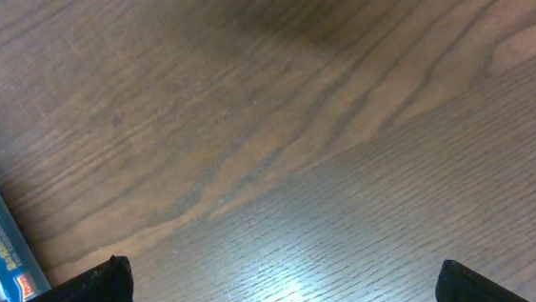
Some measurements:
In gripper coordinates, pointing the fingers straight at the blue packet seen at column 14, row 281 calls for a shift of 0.21 m to the left and 0.11 m down.
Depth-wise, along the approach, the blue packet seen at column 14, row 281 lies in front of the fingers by 0.11 m.
